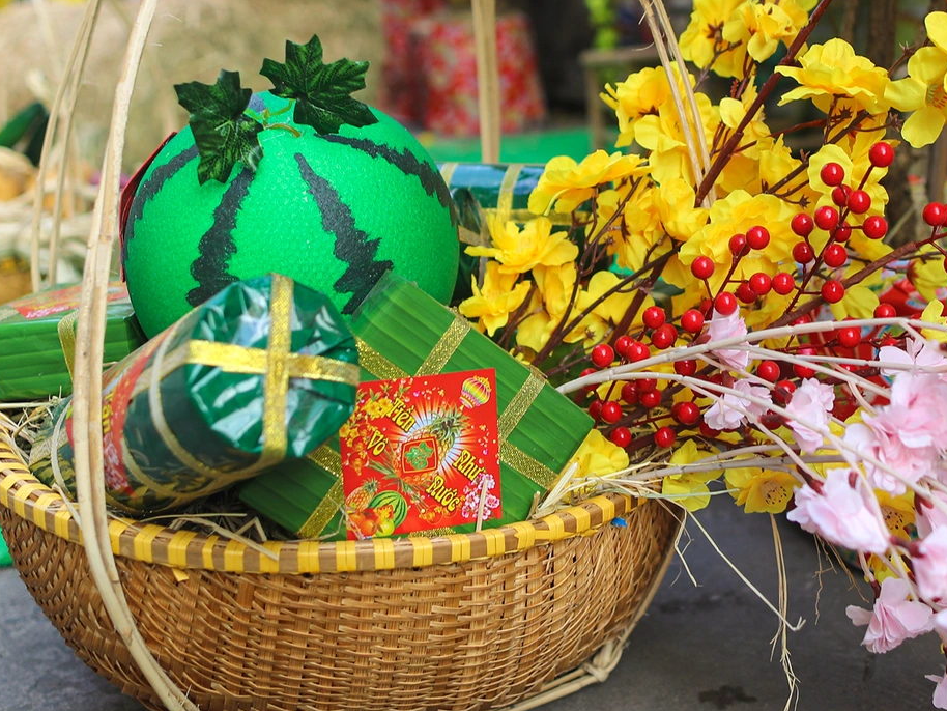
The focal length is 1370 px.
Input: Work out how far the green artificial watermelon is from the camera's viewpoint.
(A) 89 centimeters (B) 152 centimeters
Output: (A)
